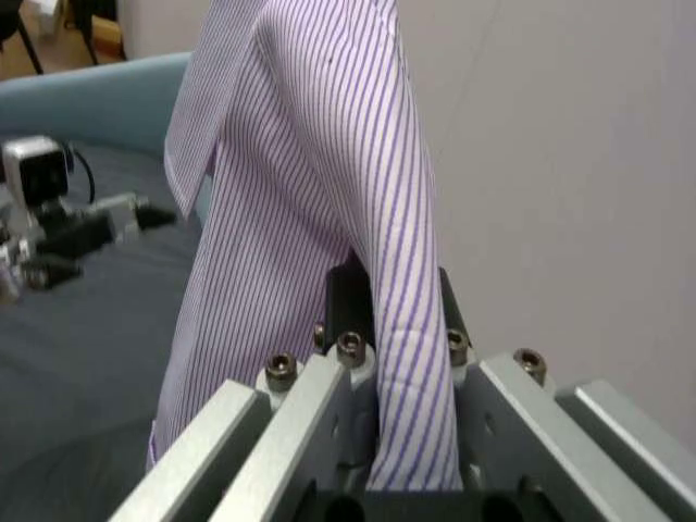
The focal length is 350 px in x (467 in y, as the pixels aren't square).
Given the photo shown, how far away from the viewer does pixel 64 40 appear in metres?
2.336

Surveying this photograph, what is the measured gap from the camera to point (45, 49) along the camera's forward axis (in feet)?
7.179

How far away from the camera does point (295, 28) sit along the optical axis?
0.421 feet

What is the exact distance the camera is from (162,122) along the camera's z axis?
55.57 inches

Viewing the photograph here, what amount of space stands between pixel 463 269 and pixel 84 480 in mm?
763

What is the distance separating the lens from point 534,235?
55.3 centimetres

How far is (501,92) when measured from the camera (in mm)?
579

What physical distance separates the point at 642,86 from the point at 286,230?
20.76 inches

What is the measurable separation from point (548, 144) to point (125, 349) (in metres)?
0.943

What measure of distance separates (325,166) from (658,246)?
51.9 cm

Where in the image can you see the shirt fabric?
(326,195)

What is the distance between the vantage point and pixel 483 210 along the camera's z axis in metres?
0.613

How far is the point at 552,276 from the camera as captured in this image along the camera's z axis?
536 millimetres

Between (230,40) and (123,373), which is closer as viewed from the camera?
(230,40)

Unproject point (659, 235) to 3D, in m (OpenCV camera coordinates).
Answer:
(0.398, -0.026, 0.444)

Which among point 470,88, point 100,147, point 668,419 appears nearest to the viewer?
point 668,419

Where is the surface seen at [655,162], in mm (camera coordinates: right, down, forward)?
(392, -95, 444)

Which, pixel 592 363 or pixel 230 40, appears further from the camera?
pixel 592 363
